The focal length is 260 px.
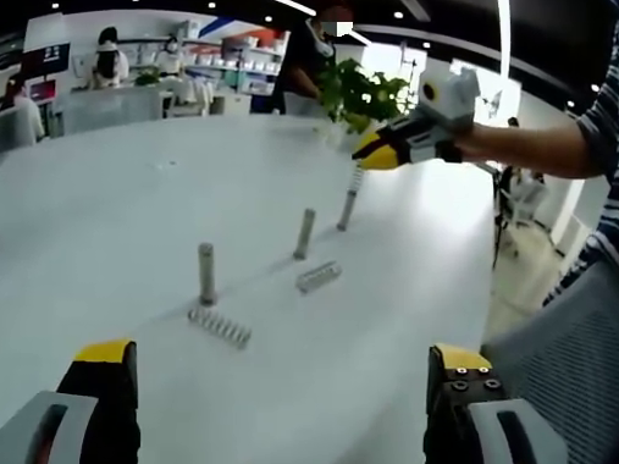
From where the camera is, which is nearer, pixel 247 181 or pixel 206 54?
pixel 247 181

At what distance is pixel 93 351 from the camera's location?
68 mm

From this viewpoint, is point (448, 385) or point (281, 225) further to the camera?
point (281, 225)

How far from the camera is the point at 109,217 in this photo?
0.269m

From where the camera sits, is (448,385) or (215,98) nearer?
(448,385)

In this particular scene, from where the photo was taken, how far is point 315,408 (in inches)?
5.78

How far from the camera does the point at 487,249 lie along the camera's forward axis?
415mm

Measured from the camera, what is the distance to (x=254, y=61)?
4.109 meters

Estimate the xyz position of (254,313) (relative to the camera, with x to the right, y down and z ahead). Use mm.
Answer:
(-46, 70, 210)

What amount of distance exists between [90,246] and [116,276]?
71 millimetres

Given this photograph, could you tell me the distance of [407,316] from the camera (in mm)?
239

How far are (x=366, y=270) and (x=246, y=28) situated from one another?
5.495m

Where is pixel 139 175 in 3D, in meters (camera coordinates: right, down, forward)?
(-0.311, -0.105, 0.395)

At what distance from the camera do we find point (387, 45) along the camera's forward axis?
427.0 cm

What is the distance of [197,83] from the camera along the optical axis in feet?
7.093

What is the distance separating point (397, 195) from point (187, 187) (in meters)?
0.427

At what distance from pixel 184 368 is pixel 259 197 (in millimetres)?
297
